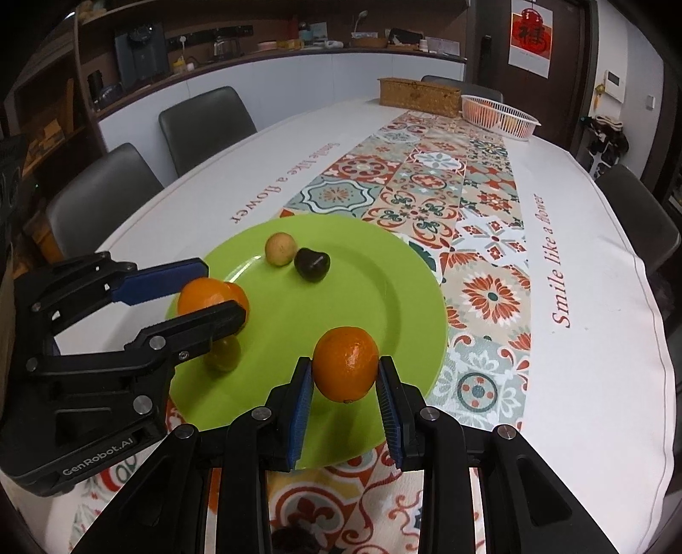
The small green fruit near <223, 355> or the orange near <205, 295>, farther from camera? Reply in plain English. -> Between the orange near <205, 295> and the small green fruit near <223, 355>, the one that lies farther from the camera is the small green fruit.
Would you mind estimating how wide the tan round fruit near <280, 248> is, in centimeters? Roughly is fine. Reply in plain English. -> The true width of the tan round fruit near <280, 248> is 3 centimeters.
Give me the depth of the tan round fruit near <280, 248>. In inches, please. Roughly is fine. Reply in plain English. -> Looking through the camera, the tan round fruit near <280, 248> is about 9 inches away.
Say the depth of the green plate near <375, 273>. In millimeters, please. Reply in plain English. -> The distance from the camera to the green plate near <375, 273> is 214 millimeters.
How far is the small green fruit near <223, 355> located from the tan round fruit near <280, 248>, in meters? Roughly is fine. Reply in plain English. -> The distance separating the small green fruit near <223, 355> and the tan round fruit near <280, 248> is roughly 0.10 meters.
